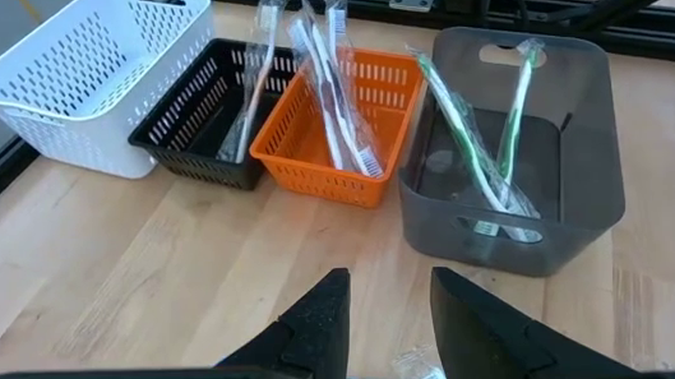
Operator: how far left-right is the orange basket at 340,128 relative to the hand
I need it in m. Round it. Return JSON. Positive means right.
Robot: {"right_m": -0.02}
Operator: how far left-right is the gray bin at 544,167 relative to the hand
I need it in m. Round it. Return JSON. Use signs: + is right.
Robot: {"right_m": 0.16}
